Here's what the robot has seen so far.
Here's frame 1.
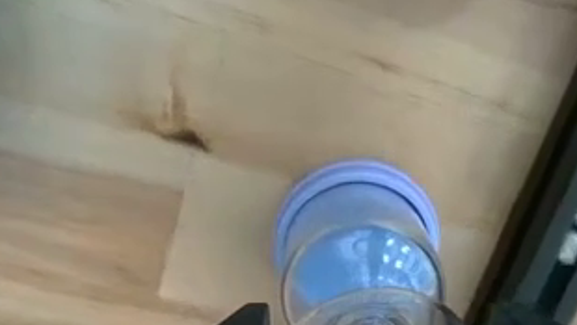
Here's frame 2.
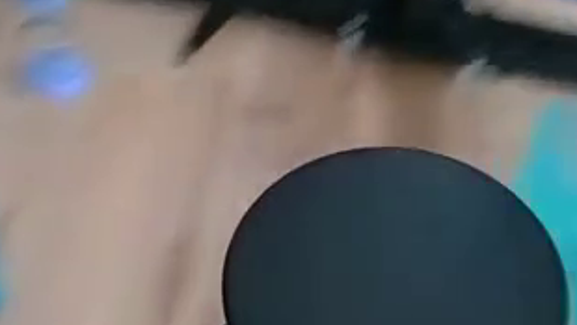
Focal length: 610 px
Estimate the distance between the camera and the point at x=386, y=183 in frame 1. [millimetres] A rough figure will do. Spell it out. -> one hundred fifty-eight millimetres
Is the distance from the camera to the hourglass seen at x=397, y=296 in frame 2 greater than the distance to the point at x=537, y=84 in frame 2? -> nope
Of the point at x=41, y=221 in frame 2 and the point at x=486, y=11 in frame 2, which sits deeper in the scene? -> the point at x=486, y=11 in frame 2
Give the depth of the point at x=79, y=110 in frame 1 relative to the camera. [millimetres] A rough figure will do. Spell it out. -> one hundred fifty-eight millimetres
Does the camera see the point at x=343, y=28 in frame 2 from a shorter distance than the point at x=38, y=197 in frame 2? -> nope
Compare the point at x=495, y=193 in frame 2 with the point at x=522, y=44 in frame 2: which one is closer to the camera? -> the point at x=495, y=193 in frame 2
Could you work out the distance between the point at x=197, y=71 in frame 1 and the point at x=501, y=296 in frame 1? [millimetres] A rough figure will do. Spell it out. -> one hundred six millimetres
